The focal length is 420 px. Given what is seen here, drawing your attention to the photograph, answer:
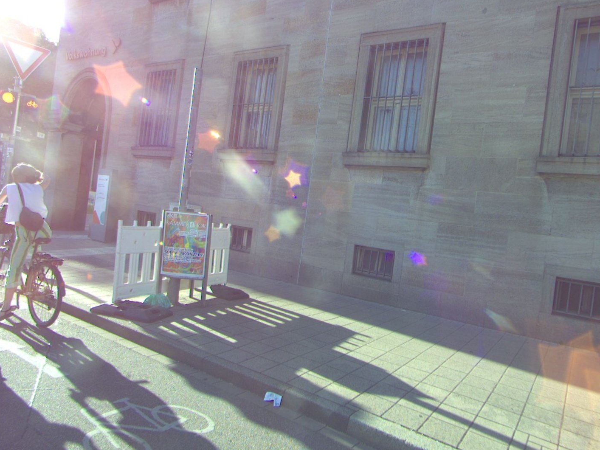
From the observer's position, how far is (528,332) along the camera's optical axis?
5.89 metres

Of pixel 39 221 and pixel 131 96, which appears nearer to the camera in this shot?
pixel 39 221

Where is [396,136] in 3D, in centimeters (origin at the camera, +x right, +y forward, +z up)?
(180, 766, 157)

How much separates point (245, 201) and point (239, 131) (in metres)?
1.70

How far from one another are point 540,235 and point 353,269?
3.22 meters

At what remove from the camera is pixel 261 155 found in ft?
29.6

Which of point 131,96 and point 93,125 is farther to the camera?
point 93,125

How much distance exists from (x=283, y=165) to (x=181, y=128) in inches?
137

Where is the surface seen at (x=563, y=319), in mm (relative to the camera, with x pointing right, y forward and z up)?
(3744, 5644, -1294)

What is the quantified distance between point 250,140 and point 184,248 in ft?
13.5

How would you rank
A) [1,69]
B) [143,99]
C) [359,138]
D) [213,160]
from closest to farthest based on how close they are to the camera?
[359,138] < [213,160] < [143,99] < [1,69]

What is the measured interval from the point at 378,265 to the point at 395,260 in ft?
1.69

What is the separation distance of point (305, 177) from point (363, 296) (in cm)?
259

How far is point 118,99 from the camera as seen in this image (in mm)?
12521

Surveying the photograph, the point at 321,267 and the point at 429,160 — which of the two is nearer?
the point at 429,160

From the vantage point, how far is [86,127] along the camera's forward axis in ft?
49.5

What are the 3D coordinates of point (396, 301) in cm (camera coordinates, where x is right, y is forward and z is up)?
(169, 717, -128)

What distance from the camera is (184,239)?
593 cm

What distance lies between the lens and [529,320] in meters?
5.89

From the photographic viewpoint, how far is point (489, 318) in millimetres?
6233

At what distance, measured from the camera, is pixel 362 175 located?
7699 millimetres

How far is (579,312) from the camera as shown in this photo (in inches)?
223

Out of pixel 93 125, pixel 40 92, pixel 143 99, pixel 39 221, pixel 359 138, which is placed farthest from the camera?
pixel 40 92
